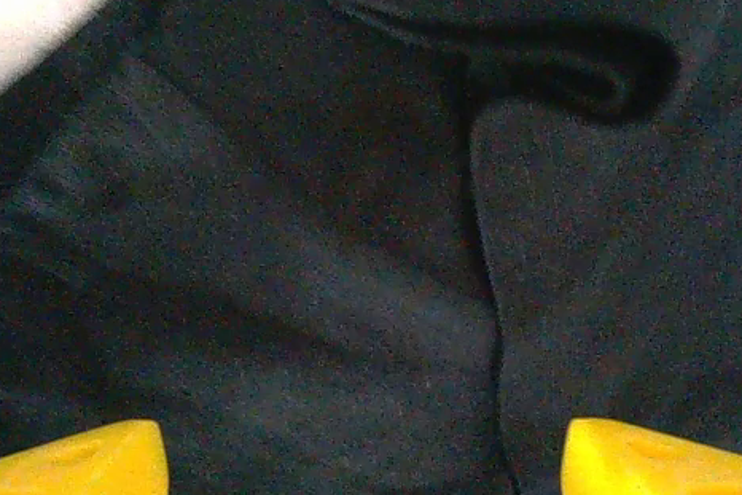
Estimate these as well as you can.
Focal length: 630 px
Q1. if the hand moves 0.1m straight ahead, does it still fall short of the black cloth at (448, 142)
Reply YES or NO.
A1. NO

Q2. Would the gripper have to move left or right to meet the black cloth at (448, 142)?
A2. right

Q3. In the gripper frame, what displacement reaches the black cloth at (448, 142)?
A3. 0.018m to the right, then 0.029m up, then 0.058m forward

